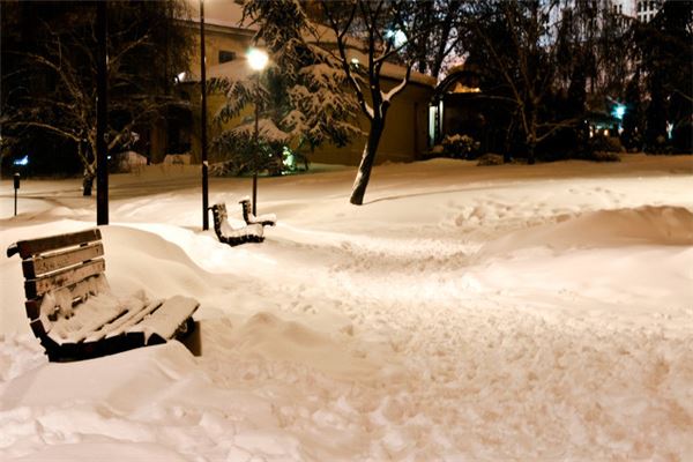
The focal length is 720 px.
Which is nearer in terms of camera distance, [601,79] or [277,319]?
[277,319]

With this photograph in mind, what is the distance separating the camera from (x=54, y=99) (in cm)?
2797

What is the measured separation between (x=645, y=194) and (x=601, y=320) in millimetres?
13853

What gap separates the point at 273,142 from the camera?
30.4m

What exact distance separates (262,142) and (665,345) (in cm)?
2536

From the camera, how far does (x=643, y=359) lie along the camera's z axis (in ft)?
19.9

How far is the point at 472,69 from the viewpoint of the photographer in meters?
39.7

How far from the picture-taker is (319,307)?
8.63 m

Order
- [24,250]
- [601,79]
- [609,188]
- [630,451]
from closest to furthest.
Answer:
1. [630,451]
2. [24,250]
3. [609,188]
4. [601,79]

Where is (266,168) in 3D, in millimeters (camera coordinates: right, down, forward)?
(-3596, -2820, 32312)

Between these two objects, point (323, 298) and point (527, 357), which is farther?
point (323, 298)

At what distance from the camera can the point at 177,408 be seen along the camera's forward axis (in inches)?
182

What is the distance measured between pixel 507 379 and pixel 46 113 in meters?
26.5

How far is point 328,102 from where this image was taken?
28.8m

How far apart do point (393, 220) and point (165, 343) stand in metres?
13.3

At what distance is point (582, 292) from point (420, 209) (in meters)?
10.3

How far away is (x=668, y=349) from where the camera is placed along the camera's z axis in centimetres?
631

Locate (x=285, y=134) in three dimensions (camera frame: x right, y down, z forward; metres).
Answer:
(-2.53, -4.02, 30.06)

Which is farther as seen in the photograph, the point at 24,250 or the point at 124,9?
the point at 124,9

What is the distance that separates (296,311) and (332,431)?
12.9ft

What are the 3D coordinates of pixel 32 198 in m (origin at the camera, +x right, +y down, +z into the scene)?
(-11.77, -1.24, 27.06)

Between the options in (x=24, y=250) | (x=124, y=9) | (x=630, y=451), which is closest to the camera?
(x=630, y=451)

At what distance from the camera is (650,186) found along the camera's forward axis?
70.0 ft
